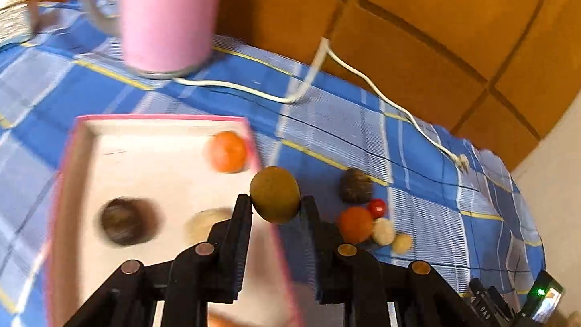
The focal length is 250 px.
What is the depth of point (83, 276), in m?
0.132
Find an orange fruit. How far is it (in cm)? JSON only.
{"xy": [354, 223], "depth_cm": 22.2}
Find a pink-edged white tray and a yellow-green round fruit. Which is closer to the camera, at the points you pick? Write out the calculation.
Pink-edged white tray: pixel (76, 146), depth: about 18.6 cm
Yellow-green round fruit: pixel (275, 193), depth: about 11.8 cm
Compare the depths: 11.8 < 18.6
Answer: yellow-green round fruit
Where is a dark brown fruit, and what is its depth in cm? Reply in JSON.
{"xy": [355, 185], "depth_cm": 26.6}
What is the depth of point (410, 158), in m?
0.370
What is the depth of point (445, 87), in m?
0.429
